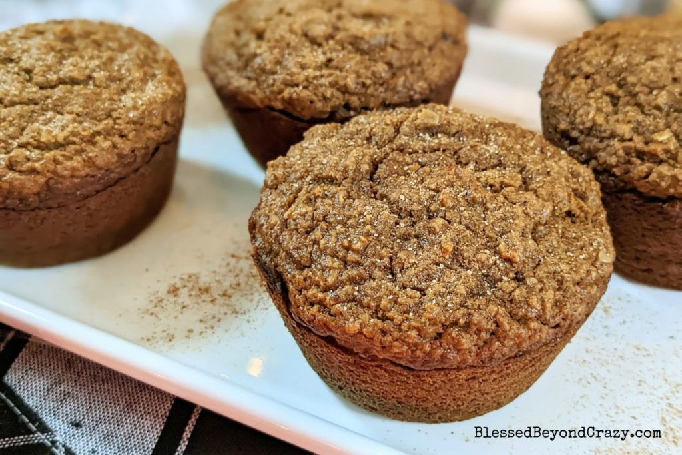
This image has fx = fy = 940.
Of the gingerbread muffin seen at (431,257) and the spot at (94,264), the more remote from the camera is the spot at (94,264).
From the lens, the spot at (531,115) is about 0.27m away.
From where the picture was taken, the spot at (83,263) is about 0.23m away.
